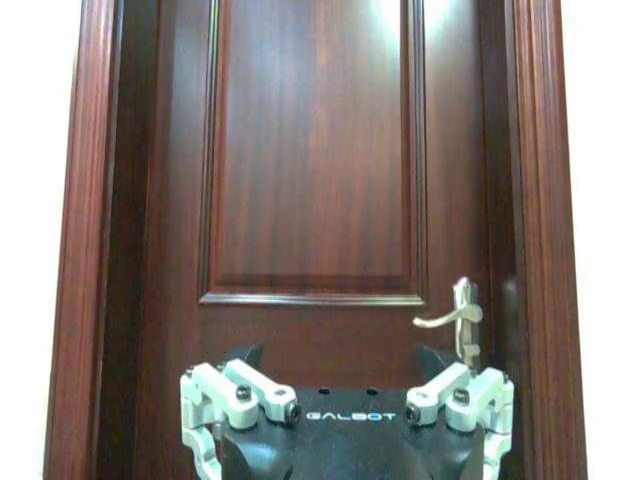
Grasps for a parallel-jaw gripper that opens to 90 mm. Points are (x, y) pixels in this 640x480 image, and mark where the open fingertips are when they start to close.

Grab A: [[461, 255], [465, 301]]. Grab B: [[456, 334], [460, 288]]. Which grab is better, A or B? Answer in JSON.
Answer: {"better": "B", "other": "finger_hits_object"}

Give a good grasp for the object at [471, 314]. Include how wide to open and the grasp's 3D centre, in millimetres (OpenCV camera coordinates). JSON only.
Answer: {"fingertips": [[442, 304], [444, 329]], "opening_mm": 34, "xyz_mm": [215, 101, 590]}

